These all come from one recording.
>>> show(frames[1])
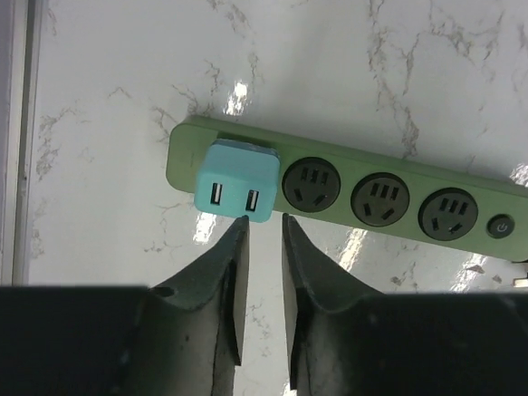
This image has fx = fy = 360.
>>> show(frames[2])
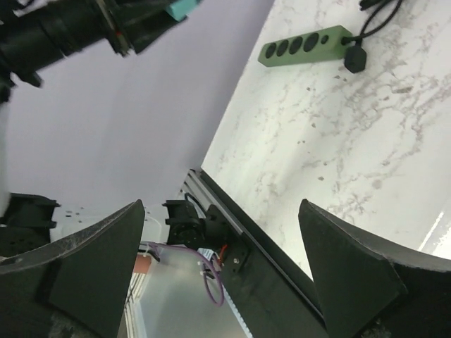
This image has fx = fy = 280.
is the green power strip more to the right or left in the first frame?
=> Right
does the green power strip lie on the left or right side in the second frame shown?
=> Right
